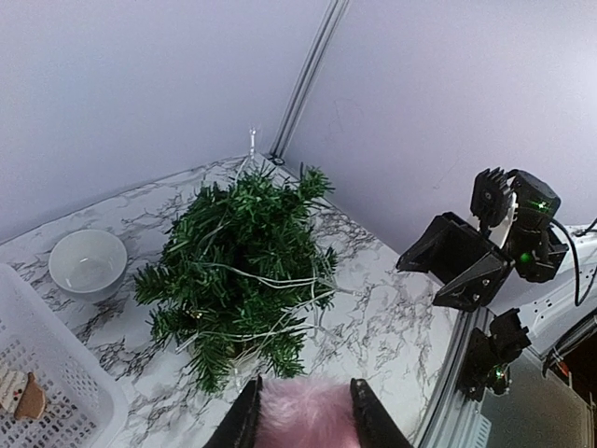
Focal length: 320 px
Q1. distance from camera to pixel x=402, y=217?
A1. Along the camera's viewing axis, pixel x=402, y=217 is 810 millimeters out.

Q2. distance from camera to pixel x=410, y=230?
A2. Along the camera's viewing axis, pixel x=410, y=230 is 808 millimeters out.

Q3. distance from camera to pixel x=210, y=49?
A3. Along the camera's viewing axis, pixel x=210, y=49 is 528 millimeters out.

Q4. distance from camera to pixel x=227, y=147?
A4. Along the camera's viewing axis, pixel x=227, y=147 is 774 millimeters out.

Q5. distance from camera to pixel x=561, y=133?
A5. Along the camera's viewing axis, pixel x=561, y=133 is 506 millimeters out.

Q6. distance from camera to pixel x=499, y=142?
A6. Along the camera's viewing axis, pixel x=499, y=142 is 601 millimeters out.

